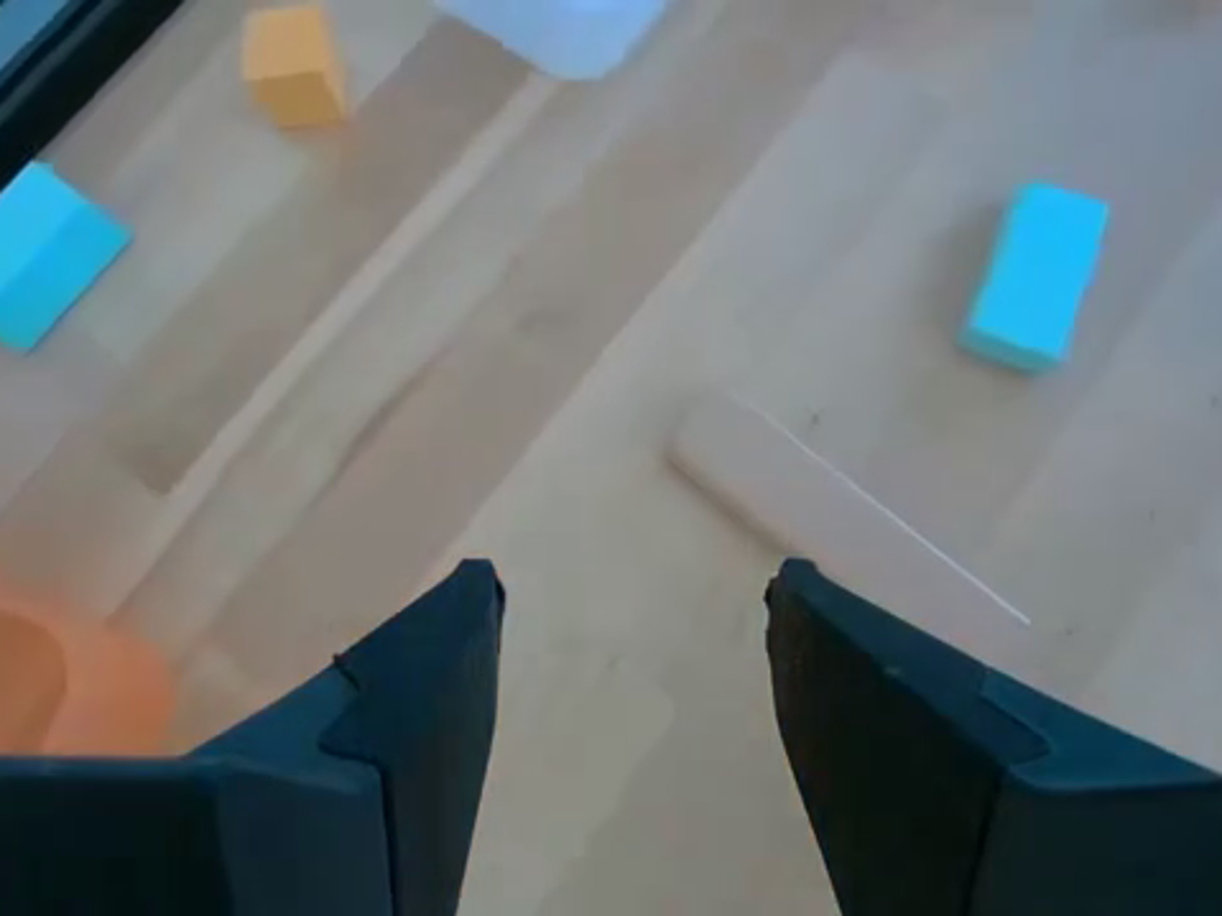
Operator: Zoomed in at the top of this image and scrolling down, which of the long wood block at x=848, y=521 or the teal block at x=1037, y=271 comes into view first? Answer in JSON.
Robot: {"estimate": "the teal block"}
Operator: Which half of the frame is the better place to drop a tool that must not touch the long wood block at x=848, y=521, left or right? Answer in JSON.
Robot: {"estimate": "left"}
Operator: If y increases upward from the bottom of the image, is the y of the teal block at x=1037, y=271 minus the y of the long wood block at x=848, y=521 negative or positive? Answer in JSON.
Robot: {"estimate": "positive"}
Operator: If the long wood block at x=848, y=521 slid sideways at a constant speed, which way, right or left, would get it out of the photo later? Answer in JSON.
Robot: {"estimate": "left"}
